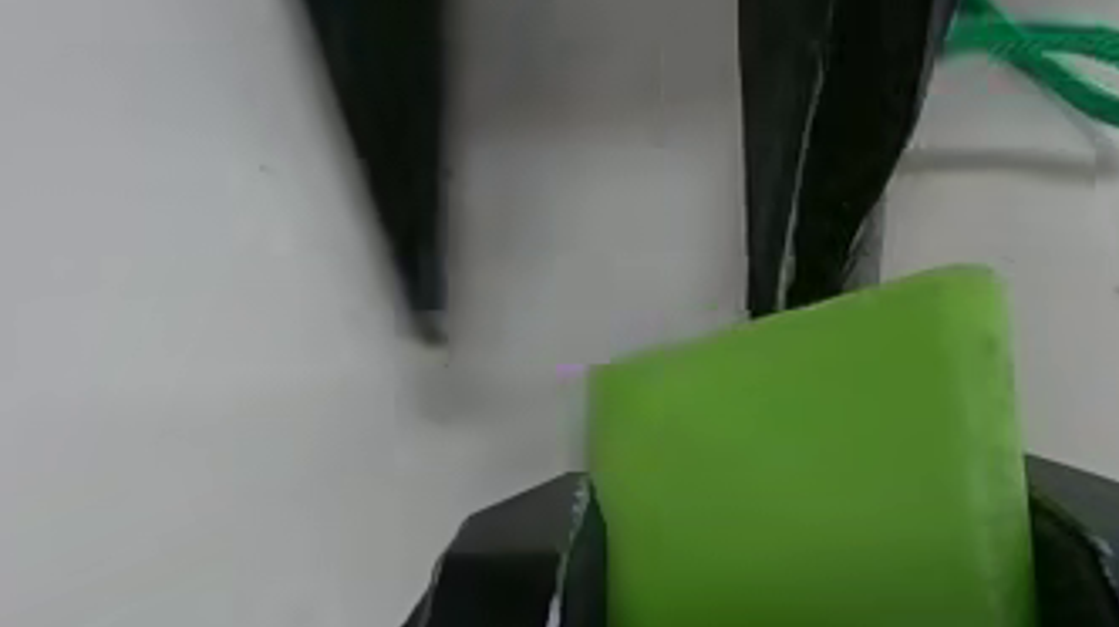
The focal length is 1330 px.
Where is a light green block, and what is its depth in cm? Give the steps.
Location: (810, 470)
Endpoints: (608, 533), (1021, 494)
Size in the image = sqrt((1021 - 608)^2 + (533 - 494)^2) = 415 px
True size: about 2.7 cm
Distance from the camera = focal length * true size / size in the image = 1330 * 2.7 / 415 = 8.7 cm
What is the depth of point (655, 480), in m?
0.09
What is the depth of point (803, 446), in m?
0.08
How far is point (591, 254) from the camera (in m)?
0.11
